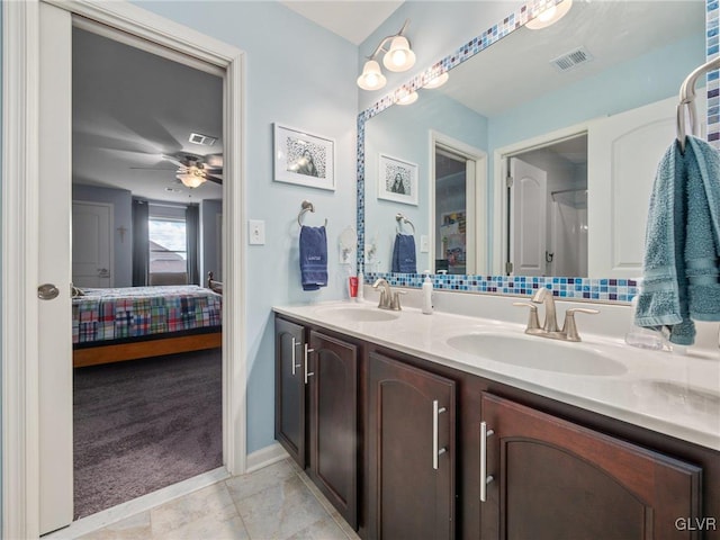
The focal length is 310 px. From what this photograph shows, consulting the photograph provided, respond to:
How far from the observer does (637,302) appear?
0.64 m

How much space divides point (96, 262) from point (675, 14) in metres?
6.99

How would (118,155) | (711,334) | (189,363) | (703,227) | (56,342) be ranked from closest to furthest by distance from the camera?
(703,227) < (711,334) < (56,342) < (189,363) < (118,155)

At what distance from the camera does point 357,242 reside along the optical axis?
202cm

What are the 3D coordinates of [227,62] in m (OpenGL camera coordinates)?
(-0.65, 1.03, -1.55)

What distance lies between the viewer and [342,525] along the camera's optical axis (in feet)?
4.07

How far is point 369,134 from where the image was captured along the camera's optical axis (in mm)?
1946

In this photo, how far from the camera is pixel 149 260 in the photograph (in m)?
6.16

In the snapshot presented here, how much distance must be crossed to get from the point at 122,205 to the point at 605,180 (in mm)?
6772

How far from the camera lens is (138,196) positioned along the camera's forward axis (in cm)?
591

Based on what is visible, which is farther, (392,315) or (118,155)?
(118,155)

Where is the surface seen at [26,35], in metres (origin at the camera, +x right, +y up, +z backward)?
(-1.18, 0.83, -1.12)

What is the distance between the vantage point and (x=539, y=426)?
0.61 metres

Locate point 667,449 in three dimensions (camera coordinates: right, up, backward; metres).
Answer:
(0.47, -0.28, -0.48)

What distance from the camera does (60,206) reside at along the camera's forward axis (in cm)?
122

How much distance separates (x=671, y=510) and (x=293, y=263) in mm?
1584

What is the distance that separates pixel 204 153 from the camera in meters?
3.87

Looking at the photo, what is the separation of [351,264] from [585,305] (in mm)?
1261

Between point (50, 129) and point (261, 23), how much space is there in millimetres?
1102

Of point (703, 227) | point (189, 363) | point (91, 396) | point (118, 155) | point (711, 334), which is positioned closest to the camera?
point (703, 227)

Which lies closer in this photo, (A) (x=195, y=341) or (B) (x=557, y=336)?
(B) (x=557, y=336)

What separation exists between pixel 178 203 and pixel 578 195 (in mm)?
7080

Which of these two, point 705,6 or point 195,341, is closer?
point 705,6
